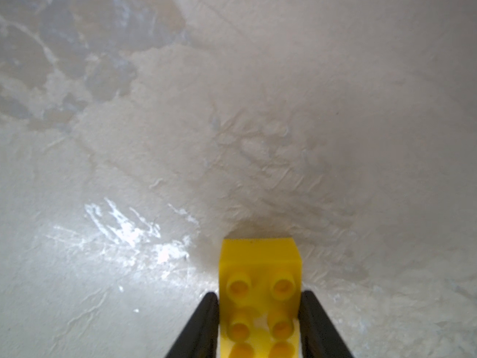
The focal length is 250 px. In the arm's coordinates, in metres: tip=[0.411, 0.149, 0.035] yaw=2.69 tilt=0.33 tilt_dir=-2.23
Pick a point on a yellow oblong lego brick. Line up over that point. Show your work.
Yellow oblong lego brick: at (260, 259)
Spot straight below the gripper: (260, 309)
Offset right in the picture ≈ 0.000 m
Offset up in the picture ≈ 0.020 m
Picture right, in the arm's axes = (cos(yaw), sin(yaw)) = (cos(2.69), sin(2.69)) = (-0.900, 0.436)
Picture up, in the arm's axes = (-sin(yaw), cos(yaw)) = (-0.436, -0.900)
Move = offset right × picture right + offset up × picture up = 0.000 × (-0.900, 0.436) + 0.020 × (-0.436, -0.900) = (-0.009, -0.018) m
New position = tip + move = (0.411, 0.149) + (-0.009, -0.018) = (0.402, 0.131) m
Distance to move = √((-0.009)² + (-0.018)²) = 0.02012 m
Lined up before the move (within 0.02 m)? 0.02012 ≥ 0.02, so no
